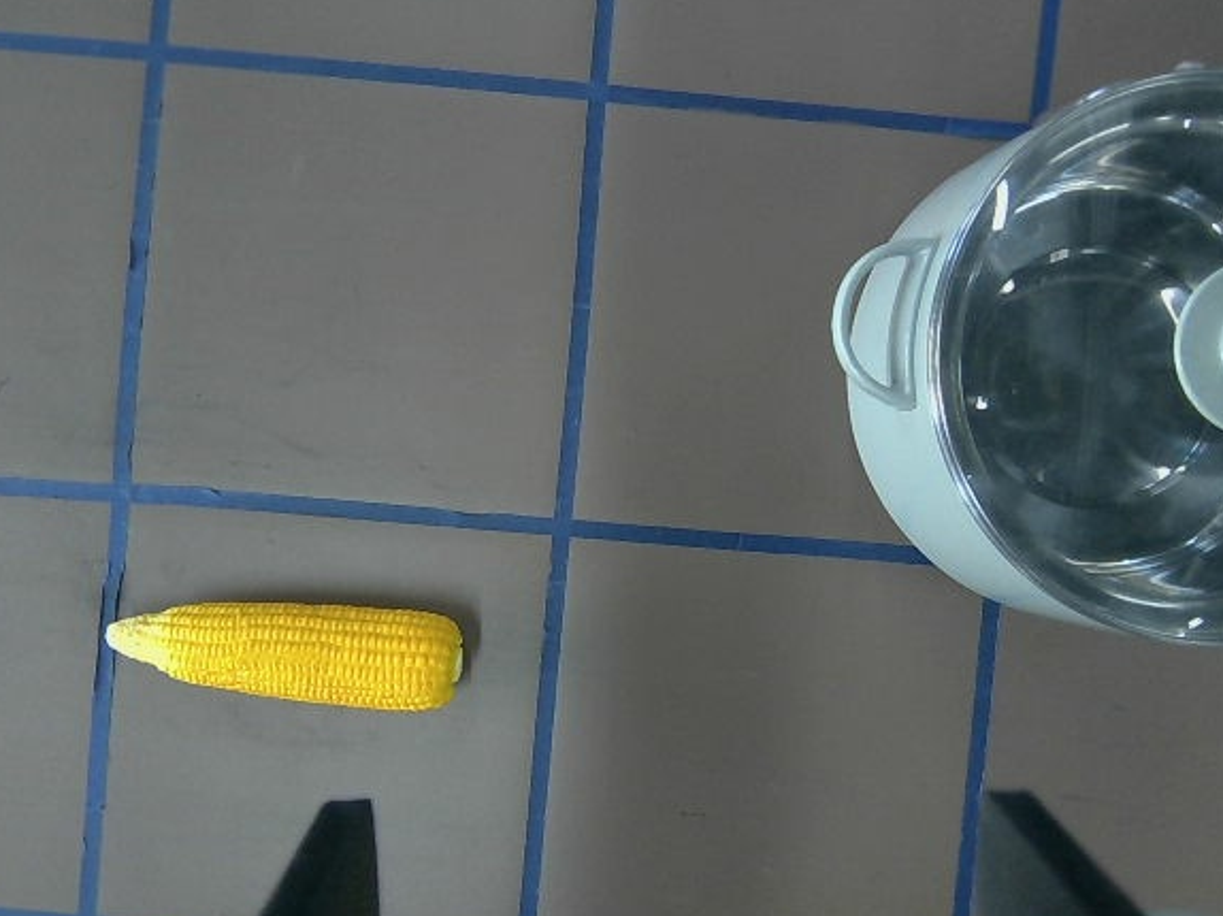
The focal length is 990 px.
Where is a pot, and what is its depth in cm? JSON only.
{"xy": [1051, 339], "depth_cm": 50.1}
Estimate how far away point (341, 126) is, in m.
0.535
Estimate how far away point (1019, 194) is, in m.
0.417
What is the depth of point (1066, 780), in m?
0.545
